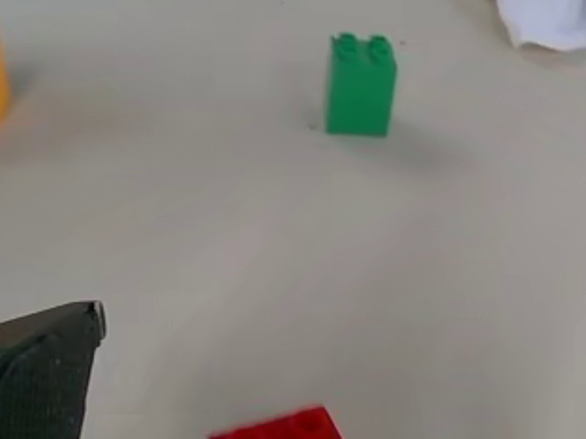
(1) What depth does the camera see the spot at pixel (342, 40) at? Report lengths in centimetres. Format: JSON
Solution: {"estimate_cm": 36}
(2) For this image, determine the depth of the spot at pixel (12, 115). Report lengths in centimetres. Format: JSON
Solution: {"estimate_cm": 36}
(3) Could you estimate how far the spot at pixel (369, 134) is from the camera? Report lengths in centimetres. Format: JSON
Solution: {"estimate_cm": 37}
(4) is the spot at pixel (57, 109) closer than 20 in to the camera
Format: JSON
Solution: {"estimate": true}
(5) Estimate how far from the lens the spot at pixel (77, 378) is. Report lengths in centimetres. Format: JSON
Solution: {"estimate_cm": 9}
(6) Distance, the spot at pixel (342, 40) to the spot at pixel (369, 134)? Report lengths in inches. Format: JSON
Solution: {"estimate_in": 2}
